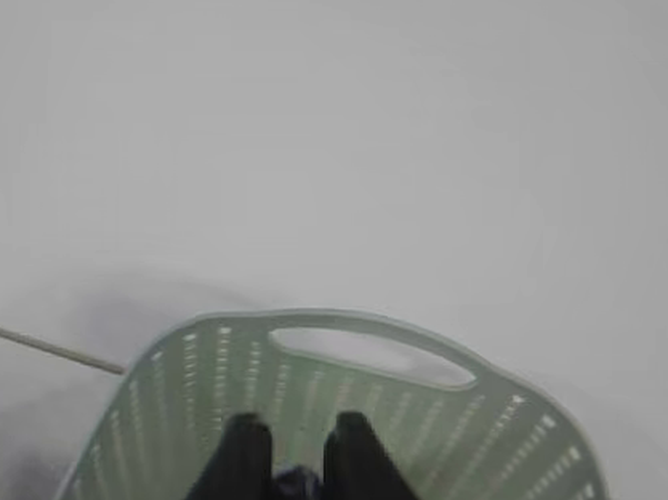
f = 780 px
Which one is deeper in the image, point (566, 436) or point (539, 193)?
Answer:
point (539, 193)
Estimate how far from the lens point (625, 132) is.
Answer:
roughly 19.0 inches
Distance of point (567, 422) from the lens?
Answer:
roughly 9.9 inches
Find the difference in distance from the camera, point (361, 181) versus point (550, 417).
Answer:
roughly 6.8 inches
